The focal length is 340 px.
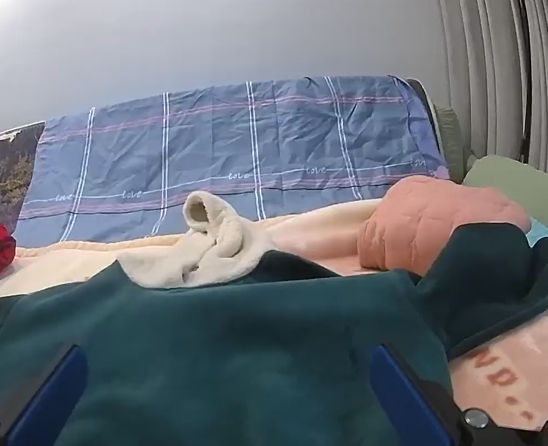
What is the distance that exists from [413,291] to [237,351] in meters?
0.191

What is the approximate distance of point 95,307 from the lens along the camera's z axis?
1.303ft

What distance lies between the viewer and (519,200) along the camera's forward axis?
2.742 ft

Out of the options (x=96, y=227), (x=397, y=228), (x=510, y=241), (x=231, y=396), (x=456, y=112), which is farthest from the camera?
(x=456, y=112)

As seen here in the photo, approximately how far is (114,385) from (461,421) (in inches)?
12.42

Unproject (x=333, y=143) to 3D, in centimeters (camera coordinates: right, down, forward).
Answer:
(20.7, -27.1, 114.8)

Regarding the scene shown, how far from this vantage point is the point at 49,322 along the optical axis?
35.6 centimetres

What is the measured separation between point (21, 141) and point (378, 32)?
162.5cm

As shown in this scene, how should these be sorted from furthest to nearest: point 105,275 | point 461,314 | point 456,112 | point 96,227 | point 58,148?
point 456,112
point 58,148
point 96,227
point 105,275
point 461,314

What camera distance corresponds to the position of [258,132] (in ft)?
3.805

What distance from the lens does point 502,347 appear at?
0.283 m

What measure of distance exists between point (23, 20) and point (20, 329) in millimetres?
1625

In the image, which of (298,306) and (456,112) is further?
(456,112)

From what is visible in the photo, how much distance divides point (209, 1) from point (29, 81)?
2.949 feet

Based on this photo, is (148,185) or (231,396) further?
(148,185)

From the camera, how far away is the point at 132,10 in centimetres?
117.5

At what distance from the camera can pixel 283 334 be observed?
334 mm

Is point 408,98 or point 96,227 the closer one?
point 96,227

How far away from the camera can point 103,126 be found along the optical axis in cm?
116.2

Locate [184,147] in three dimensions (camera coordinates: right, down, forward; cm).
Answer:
(-30.6, -26.6, 114.3)

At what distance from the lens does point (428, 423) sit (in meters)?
0.072

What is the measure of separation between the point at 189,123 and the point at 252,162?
27.9cm

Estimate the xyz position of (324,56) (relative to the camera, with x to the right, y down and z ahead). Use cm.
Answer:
(22.8, -69.6, 131.2)
